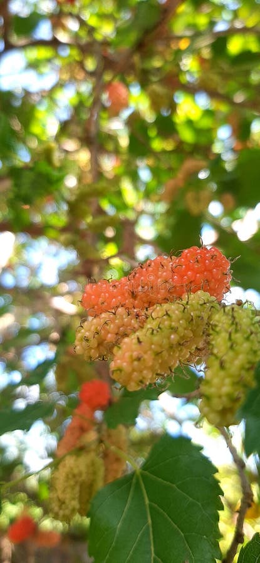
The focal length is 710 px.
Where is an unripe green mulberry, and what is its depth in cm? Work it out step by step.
Pixel: (164, 341)
Endpoints: (118, 381), (214, 298)
Span in pixels = sqrt((214 - 118)^2 + (381 - 298)^2) = 127 px
Real span: about 2.4 cm
Distance = focal length * real span / span in pixels = 710 * 2.4 / 127 = 13.4 cm
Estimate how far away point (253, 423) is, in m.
0.129
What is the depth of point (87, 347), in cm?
14.3
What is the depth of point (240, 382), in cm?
12.3
